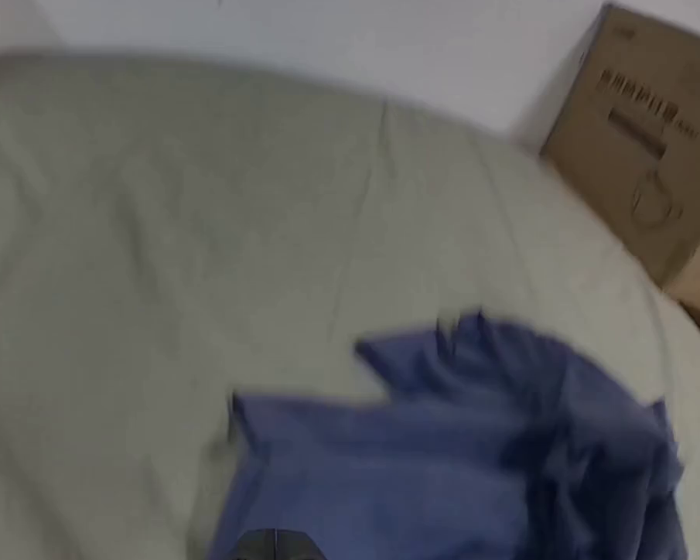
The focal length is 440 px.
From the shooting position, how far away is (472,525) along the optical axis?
23.6cm

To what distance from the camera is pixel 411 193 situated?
1.939 ft

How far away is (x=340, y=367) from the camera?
313mm

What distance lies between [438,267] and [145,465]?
349 mm

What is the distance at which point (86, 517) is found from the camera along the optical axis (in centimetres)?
17.2

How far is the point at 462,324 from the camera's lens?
379mm

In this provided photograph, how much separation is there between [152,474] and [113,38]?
3.465 feet

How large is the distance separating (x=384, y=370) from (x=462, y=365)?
0.223 feet

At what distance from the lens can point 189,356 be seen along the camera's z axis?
0.903ft

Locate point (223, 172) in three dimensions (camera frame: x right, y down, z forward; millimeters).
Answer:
(-142, -127, 483)

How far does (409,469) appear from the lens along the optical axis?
0.253 m

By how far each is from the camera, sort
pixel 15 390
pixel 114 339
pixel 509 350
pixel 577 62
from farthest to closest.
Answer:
pixel 577 62 > pixel 509 350 > pixel 114 339 > pixel 15 390

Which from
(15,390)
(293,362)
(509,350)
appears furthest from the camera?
(509,350)

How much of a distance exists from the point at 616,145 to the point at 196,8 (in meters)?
1.003

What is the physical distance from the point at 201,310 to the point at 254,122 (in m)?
0.419

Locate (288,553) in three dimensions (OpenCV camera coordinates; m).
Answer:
(-0.012, 0.061, 0.085)

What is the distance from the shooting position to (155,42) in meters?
0.889

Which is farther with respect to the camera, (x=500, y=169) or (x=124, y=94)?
(x=500, y=169)

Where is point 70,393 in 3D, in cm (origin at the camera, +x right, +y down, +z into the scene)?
(-16.8, 6.5, 22.2)

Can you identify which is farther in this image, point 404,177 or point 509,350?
point 404,177

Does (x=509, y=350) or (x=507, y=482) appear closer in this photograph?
(x=507, y=482)

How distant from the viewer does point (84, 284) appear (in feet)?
0.956

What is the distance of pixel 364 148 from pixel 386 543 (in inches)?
22.75
